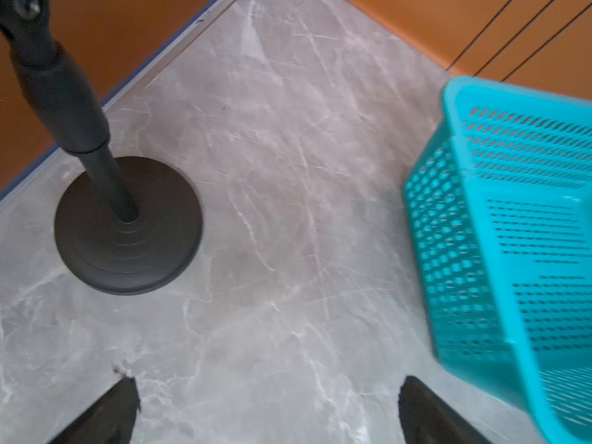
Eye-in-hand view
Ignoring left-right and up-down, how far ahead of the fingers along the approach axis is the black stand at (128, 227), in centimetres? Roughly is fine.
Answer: 14cm
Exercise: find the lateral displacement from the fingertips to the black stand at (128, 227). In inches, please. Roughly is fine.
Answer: Left 5in
